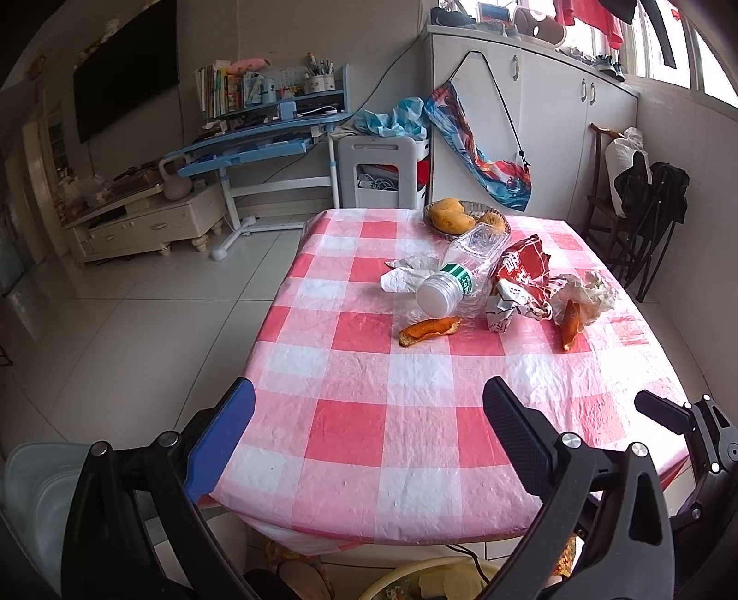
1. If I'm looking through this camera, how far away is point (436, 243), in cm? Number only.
41.3
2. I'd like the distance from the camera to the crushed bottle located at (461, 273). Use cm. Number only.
27.0
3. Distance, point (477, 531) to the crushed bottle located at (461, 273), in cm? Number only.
22.8
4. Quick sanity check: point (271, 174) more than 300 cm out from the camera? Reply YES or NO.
NO
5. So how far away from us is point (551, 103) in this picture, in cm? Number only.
85.5
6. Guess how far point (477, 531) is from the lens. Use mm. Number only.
131
